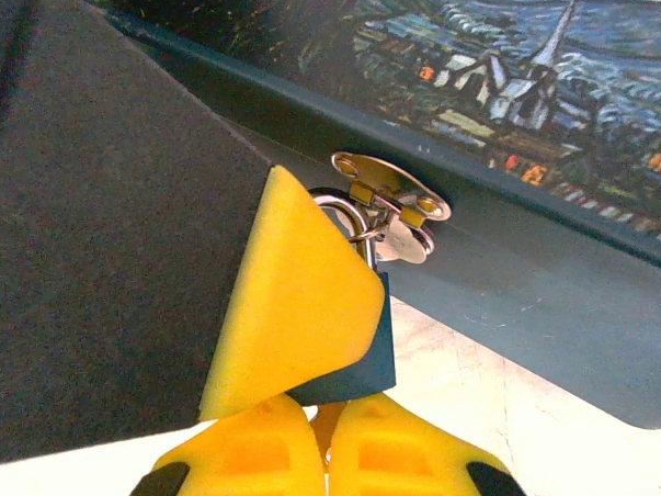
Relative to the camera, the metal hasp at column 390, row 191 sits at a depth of 8.8 cm.
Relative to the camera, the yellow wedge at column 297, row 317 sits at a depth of 6.3 cm.
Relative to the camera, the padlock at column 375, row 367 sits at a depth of 8.9 cm.
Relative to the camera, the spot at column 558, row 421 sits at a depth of 15.2 cm.
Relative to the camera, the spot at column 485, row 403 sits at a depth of 15.8 cm.
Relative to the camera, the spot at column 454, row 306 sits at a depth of 12.8 cm.
